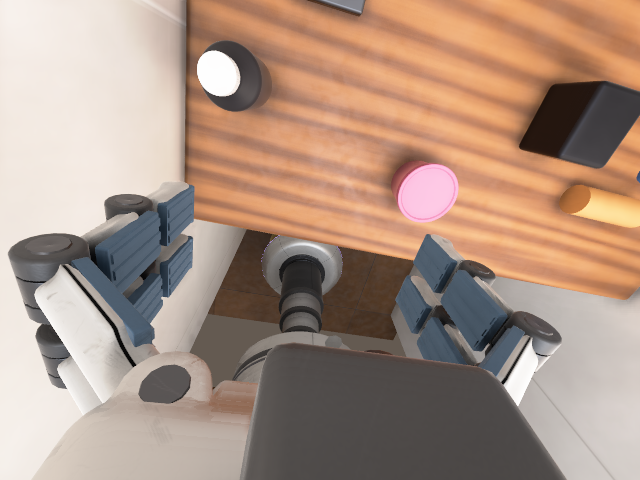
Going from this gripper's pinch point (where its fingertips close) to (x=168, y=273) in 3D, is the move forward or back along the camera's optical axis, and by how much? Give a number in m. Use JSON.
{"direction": "back", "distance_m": 0.029}

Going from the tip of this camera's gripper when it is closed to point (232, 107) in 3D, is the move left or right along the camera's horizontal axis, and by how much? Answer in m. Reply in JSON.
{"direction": "left", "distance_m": 0.095}

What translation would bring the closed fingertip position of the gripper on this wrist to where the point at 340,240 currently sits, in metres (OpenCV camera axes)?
(0.047, -0.004, 0.381)

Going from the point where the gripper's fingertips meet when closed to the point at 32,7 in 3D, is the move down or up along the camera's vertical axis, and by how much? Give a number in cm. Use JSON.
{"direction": "up", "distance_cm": 15.4}

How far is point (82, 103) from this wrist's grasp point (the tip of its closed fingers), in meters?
0.238

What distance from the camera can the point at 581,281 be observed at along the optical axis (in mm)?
602

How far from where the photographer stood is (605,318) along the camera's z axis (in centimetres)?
67.3

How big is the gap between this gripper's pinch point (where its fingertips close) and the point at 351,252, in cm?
146.5

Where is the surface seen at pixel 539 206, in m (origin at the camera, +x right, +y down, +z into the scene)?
(0.415, -0.063, 0.514)

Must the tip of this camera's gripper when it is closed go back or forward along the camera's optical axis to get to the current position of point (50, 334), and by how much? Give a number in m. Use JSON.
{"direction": "back", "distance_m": 0.071}

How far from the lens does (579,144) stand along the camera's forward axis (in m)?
0.375

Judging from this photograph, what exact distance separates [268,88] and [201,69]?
126 mm

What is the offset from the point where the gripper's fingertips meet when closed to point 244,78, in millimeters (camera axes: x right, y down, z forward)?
(-75, -179, 143)

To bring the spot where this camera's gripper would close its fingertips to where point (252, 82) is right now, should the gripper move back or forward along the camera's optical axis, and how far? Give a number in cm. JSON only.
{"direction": "forward", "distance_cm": 15.1}

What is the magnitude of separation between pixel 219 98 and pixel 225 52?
4.5 centimetres

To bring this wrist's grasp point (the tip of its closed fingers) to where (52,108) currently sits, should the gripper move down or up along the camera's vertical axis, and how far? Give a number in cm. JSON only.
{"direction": "up", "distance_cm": 10.2}

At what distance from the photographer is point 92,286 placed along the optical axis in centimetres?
6.3

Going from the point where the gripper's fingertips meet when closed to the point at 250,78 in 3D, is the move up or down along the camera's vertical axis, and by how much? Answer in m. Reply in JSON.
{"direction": "up", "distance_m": 0.182}

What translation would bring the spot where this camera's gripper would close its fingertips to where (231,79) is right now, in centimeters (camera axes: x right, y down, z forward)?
(-7.9, -16.1, 11.4)
